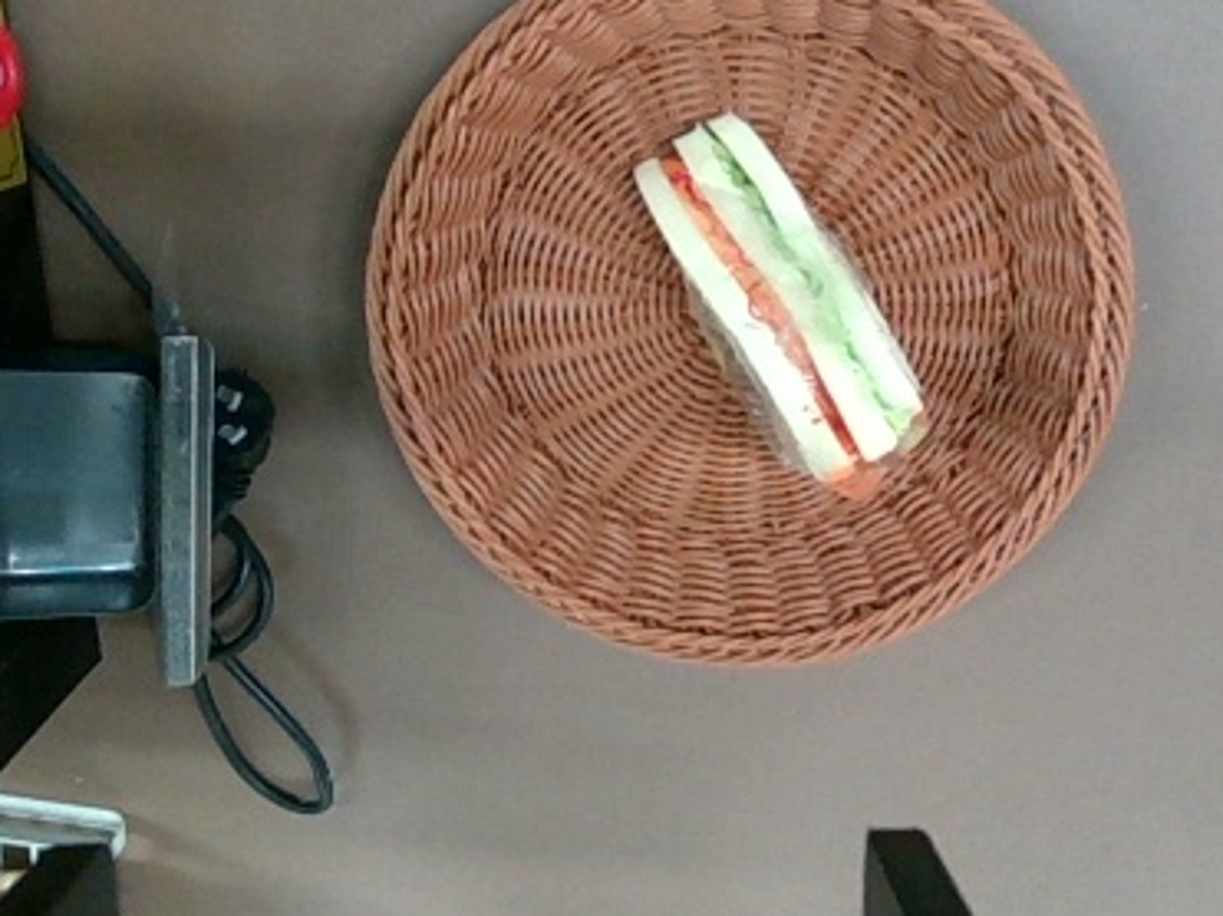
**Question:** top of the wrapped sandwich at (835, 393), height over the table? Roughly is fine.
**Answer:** 12 cm

